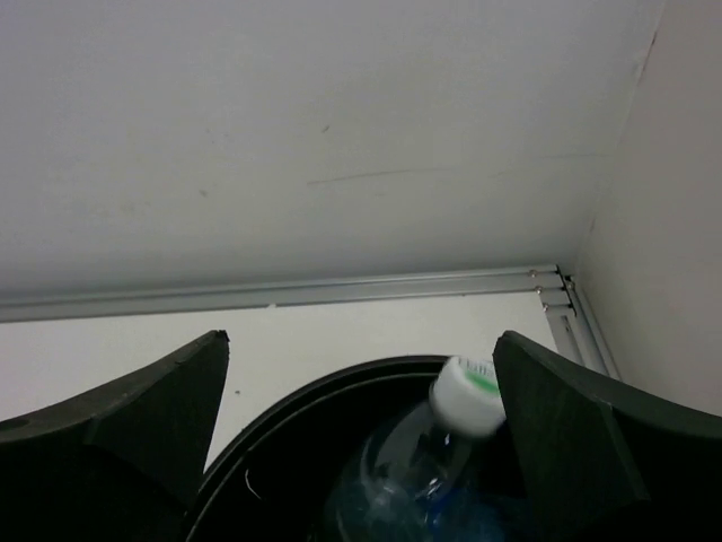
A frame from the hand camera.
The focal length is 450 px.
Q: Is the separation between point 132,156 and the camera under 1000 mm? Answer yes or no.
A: yes
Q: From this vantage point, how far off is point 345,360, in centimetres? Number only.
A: 54.3
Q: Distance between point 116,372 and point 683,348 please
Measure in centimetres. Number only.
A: 63.5
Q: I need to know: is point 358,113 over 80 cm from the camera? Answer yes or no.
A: no
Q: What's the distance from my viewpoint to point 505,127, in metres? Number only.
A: 0.493
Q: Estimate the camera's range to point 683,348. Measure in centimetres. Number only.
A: 42.2
